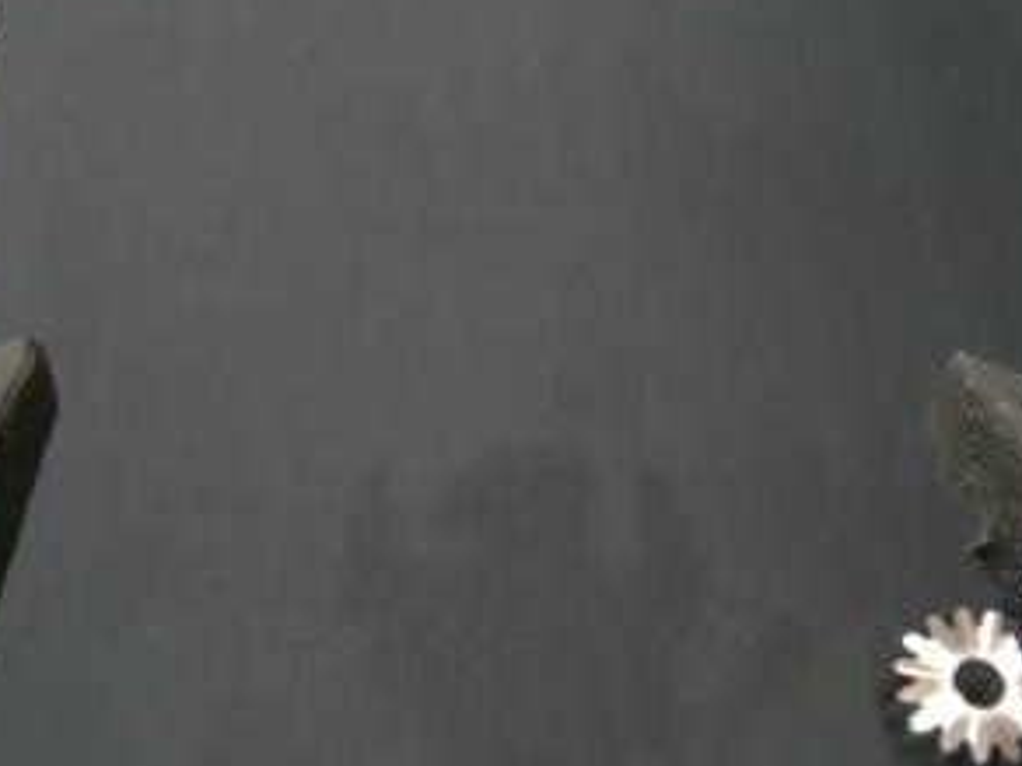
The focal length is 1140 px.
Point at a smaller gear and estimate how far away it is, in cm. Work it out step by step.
Location: (971, 690)
Opposite edges: (938, 617), (989, 755)
Span in the image = √((989 − 938)² + (755 − 617)²) = 147 px
Actual span ≈ 4.6 cm
Distance from the camera = focal length × actual span ÷ span in the image = 1140 × 4.6 ÷ 147 = 35.7 cm
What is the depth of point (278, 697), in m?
0.434
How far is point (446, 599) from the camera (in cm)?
44.1
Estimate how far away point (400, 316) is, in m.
0.507
